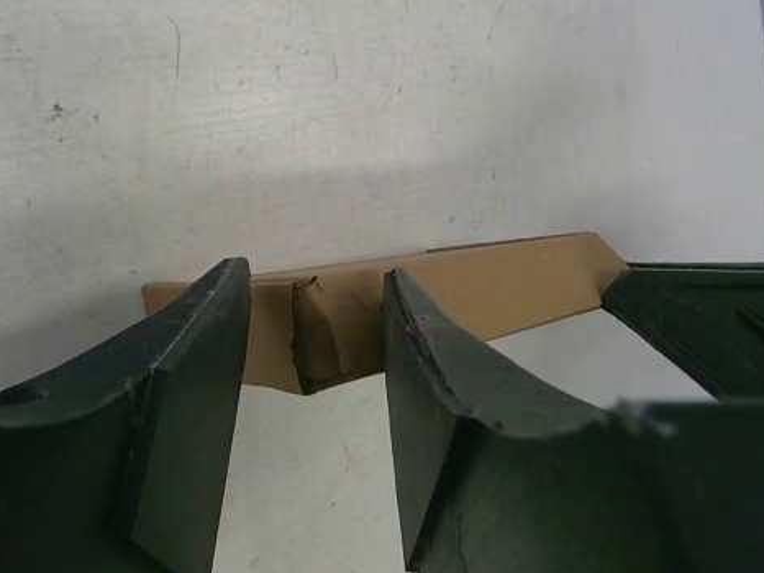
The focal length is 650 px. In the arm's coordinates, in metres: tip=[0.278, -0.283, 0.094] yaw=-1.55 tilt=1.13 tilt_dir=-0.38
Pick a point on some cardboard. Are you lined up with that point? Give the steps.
Cardboard: at (313, 340)
Spot straight below the gripper: (312, 278)
Offset right in the picture ≈ -0.002 m
Offset up in the picture ≈ -0.013 m
Picture right, in the arm's axes = (cos(yaw), sin(yaw)) = (cos(-1.55), sin(-1.55)) = (0.021, -1.000)
Picture up, in the arm's axes = (-sin(yaw), cos(yaw)) = (1.000, 0.021)
Move = offset right * picture right + offset up * picture up = -0.002 * (0.021, -1.000) + (-0.013) * (1.000, 0.021) = (-0.013, 0.002) m
New position = tip + move = (0.278, -0.283) + (-0.013, 0.002) = (0.265, -0.281) m
Distance to move = sqrt((-0.013)^2 + 0.002^2) = 0.013 m
Lined up (within 0.02 m)? 0.013 < 0.02, so yes
